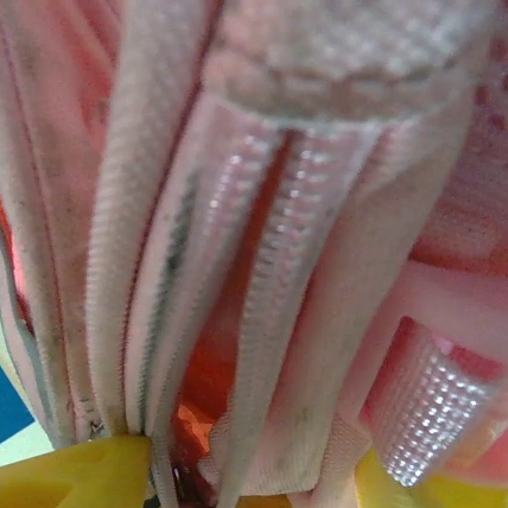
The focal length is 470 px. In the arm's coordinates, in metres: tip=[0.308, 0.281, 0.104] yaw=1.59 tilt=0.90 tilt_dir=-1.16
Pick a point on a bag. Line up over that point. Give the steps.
Bag: pixel (275, 261)
Where the gripper would land: (247, 451)
Gap right in the image ≈ 0.002 m
Gap up in the image ≈ 0.051 m
Image right, in the arm's axes = (cos(yaw), sin(yaw)) = (cos(1.59), sin(1.59)) = (-0.019, 1.000)
Image up, in the arm's axes = (-sin(yaw), cos(yaw)) = (-1.000, -0.019)
Move = gap right × image right + gap up × image up = 0.002 × (-0.019, 1.000) + 0.051 × (-1.000, -0.019) = (-0.051, 0.001) m
Goal = tip + move = (0.308, 0.281) + (-0.051, 0.001) = (0.257, 0.282) m
Distance to move = √((-0.051)² + 0.001²) = 0.051 m
Lined up already (within 0.02 m)? 0.051 ≥ 0.02, so no
